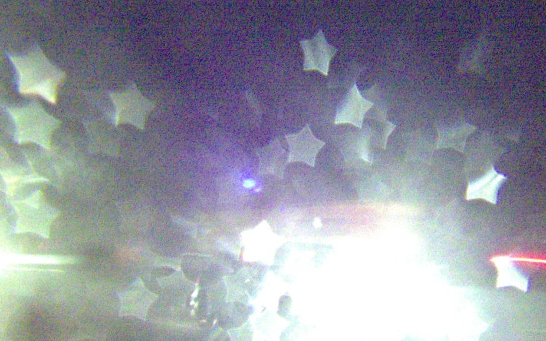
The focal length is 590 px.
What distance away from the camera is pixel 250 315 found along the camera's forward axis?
8640 mm

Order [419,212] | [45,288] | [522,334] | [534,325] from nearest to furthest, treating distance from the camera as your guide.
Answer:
[522,334] < [534,325] < [45,288] < [419,212]

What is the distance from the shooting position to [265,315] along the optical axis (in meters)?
8.89

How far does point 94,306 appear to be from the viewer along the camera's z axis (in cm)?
1363

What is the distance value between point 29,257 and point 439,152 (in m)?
48.6

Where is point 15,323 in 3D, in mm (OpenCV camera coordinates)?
(-4809, 2786, 11029)

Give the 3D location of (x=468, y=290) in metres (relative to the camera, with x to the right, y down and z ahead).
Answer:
(4.93, 2.93, 14.37)

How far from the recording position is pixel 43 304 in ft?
47.7

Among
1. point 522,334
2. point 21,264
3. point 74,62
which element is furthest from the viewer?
point 21,264

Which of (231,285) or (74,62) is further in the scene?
(231,285)

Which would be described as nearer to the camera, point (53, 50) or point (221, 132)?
point (53, 50)

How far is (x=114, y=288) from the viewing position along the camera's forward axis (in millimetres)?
19096

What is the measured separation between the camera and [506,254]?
13.9 m

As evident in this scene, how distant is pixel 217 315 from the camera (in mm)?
9116

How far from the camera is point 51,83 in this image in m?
1.38

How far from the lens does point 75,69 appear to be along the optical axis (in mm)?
1274

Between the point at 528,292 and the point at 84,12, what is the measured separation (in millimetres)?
13900

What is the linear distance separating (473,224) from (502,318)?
3596 cm

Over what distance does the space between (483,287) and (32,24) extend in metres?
14.4

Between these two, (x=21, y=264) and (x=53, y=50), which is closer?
(x=53, y=50)

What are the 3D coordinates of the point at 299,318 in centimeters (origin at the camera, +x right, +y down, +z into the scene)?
(42, 224, 895)

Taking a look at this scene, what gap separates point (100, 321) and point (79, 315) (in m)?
0.97

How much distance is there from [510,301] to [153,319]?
7.51m
